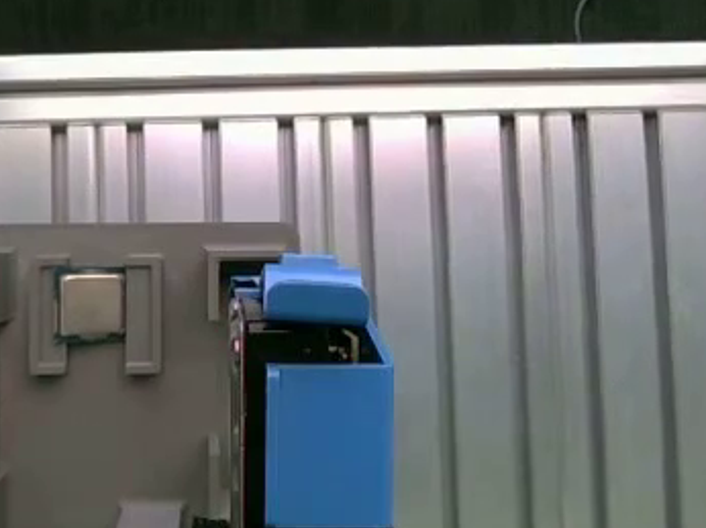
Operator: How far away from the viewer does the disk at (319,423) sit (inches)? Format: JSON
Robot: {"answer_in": 4.8}
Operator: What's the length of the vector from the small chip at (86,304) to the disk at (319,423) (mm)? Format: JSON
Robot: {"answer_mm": 294}
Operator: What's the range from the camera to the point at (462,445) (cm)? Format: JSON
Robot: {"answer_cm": 43.8}
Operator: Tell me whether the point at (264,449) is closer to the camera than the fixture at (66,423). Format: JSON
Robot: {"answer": true}
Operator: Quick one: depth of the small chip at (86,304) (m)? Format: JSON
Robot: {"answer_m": 0.387}
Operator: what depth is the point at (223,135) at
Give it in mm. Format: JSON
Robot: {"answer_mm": 416}
